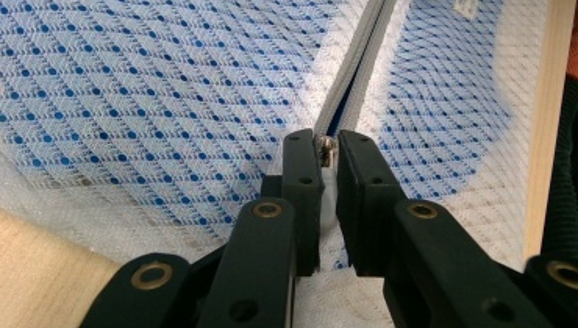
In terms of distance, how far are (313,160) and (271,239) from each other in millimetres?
30

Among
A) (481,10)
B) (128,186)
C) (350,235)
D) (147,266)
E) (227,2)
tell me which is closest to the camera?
(147,266)

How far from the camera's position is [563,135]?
169 mm

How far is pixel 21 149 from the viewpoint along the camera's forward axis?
10.2 cm

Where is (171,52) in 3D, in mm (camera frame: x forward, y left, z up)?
(121, 42, 40)

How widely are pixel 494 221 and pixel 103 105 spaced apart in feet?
0.495

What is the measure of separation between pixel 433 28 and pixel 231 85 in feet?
0.323

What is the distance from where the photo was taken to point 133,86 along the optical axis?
4.50 inches

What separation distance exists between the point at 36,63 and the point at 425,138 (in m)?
0.139

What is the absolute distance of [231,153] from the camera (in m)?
0.117

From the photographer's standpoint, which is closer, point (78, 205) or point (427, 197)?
point (78, 205)

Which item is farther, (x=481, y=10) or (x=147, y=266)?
(x=481, y=10)

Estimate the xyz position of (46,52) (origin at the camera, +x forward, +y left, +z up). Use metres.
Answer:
(0.110, 0.077, 0.036)

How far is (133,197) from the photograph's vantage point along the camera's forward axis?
0.106m

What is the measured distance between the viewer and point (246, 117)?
0.400 feet

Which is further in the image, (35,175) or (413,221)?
(35,175)

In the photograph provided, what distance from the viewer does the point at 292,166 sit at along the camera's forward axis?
0.086m

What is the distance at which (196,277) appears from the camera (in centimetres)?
6.6

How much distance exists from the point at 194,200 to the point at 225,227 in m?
0.013

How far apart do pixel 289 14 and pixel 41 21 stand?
0.086 m

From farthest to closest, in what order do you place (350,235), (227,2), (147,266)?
(227,2)
(350,235)
(147,266)

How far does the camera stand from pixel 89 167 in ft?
0.343

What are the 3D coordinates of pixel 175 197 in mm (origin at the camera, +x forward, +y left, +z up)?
(109, 36, -11)
